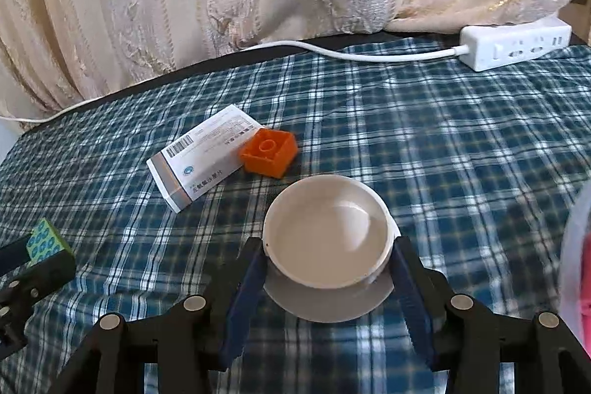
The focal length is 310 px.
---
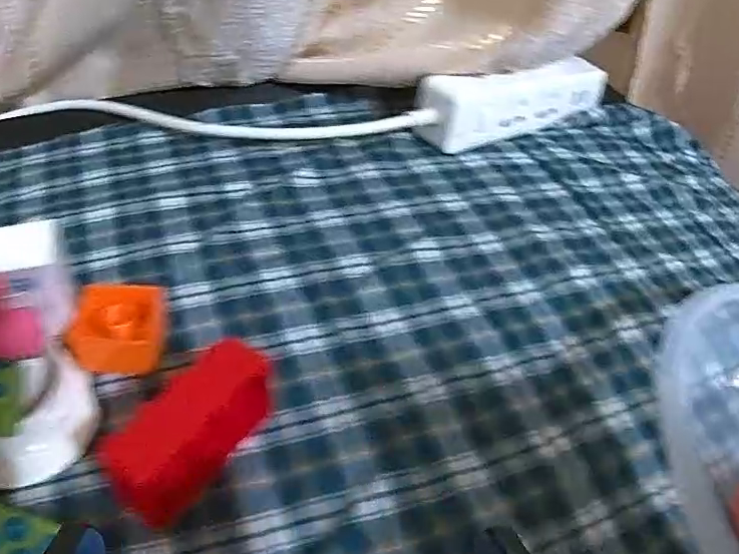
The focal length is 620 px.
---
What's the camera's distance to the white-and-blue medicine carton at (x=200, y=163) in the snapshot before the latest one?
About 228 millimetres
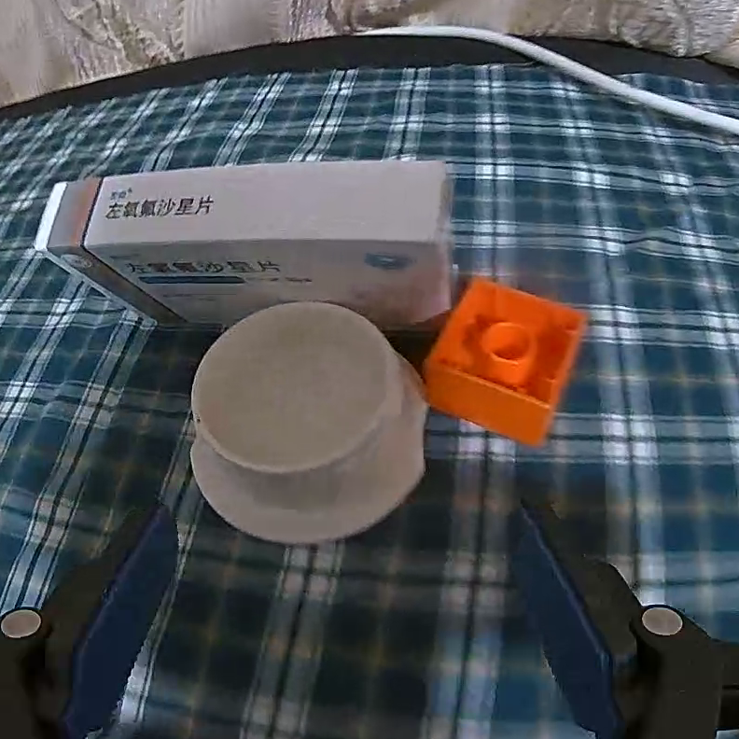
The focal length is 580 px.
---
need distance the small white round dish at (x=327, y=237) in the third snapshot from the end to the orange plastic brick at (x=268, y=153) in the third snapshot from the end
About 123 millimetres
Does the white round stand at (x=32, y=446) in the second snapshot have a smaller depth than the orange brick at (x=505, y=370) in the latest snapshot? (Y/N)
N
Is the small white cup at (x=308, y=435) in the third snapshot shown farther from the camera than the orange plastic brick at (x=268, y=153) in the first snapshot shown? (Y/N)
N
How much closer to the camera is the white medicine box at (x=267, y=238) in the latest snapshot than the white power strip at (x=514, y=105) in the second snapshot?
255 millimetres
